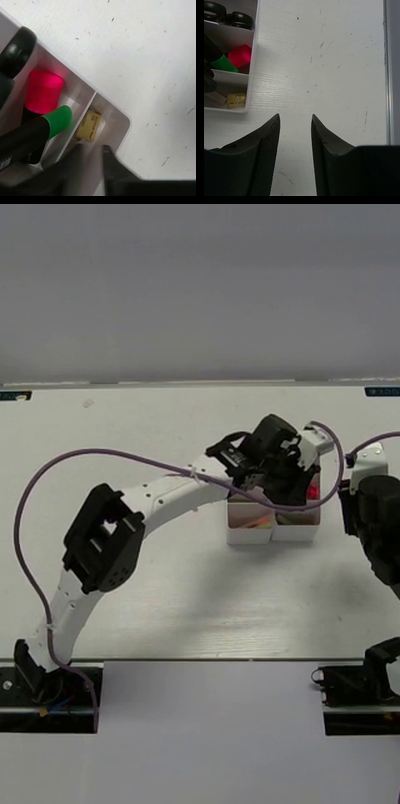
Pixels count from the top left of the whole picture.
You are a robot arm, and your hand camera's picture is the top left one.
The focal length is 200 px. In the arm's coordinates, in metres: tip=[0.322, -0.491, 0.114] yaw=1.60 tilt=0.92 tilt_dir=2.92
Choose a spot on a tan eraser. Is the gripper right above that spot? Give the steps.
Tan eraser: pixel (88, 126)
Spot straight below the gripper: (71, 140)
Error right in the picture ~ 0.016 m
Error up in the picture ~ 0.017 m
Picture right, in the arm's axes = (cos(yaw), sin(yaw)) = (cos(1.60), sin(1.60)) = (-0.029, 1.000)
Picture up, in the arm's axes = (-sin(yaw), cos(yaw)) = (-1.000, -0.029)
Move = error right * picture right + error up * picture up = 0.016 * (-0.029, 1.000) + 0.017 * (-1.000, -0.029) = (-0.017, 0.016) m
Target = tip + move = (0.322, -0.491) + (-0.017, 0.016) = (0.305, -0.475) m
Distance to move = sqrt((-0.017)**2 + 0.016**2) = 0.023 m
Lined up (within 0.02 m)? 0.023 >= 0.02, so no
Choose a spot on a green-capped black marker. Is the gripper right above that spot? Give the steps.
Green-capped black marker: pixel (57, 120)
Spot straight below the gripper: (71, 140)
Error right in the picture ~ -0.023 m
Error up in the picture ~ 0.021 m
Picture right, in the arm's axes = (cos(yaw), sin(yaw)) = (cos(1.60), sin(1.60)) = (-0.029, 1.000)
Picture up, in the arm's axes = (-sin(yaw), cos(yaw)) = (-1.000, -0.029)
Move = error right * picture right + error up * picture up = -0.023 * (-0.029, 1.000) + 0.021 * (-1.000, -0.029) = (-0.020, -0.024) m
Target = tip + move = (0.322, -0.491) + (-0.020, -0.024) = (0.302, -0.515) m
Distance to move = sqrt((-0.020)**2 + (-0.024)**2) = 0.031 m
Lined up (within 0.02 m)? 0.031 >= 0.02, so no
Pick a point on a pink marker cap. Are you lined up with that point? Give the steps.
Pink marker cap: pixel (44, 90)
Spot straight below the gripper: (71, 140)
Error right in the picture ~ -0.033 m
Error up in the picture ~ 0.044 m
Picture right, in the arm's axes = (cos(yaw), sin(yaw)) = (cos(1.60), sin(1.60)) = (-0.029, 1.000)
Picture up, in the arm's axes = (-sin(yaw), cos(yaw)) = (-1.000, -0.029)
Move = error right * picture right + error up * picture up = -0.033 * (-0.029, 1.000) + 0.044 * (-1.000, -0.029) = (-0.043, -0.034) m
Target = tip + move = (0.322, -0.491) + (-0.043, -0.034) = (0.279, -0.525) m
Distance to move = sqrt((-0.043)**2 + (-0.034)**2) = 0.055 m
Lined up (within 0.02 m)? 0.055 >= 0.02, so no
